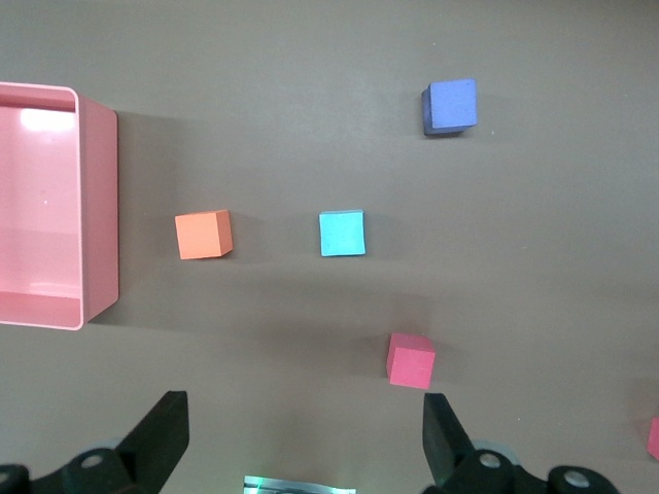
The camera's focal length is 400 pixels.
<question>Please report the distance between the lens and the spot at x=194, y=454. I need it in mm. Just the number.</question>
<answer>691</answer>
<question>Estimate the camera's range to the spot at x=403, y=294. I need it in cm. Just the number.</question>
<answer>62.7</answer>
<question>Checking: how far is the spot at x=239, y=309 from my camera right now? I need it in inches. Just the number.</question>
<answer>25.3</answer>
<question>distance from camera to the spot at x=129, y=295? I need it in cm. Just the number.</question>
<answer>64.7</answer>
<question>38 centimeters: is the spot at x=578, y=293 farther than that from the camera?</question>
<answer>yes</answer>
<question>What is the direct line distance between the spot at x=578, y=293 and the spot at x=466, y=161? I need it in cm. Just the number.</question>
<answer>27.2</answer>
